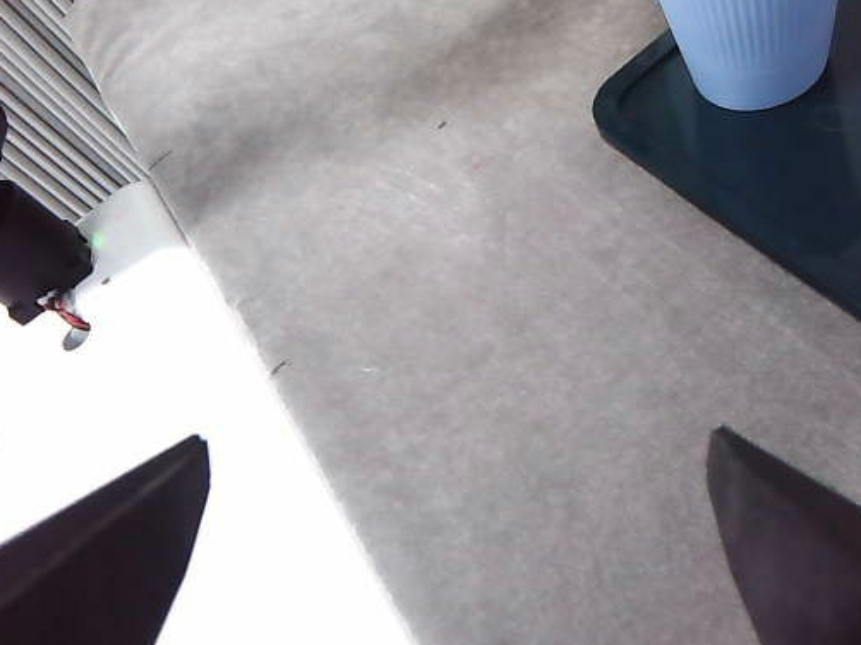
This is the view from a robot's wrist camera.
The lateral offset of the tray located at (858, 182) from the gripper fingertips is 15.5cm right.
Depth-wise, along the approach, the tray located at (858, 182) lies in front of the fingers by 18.9cm.
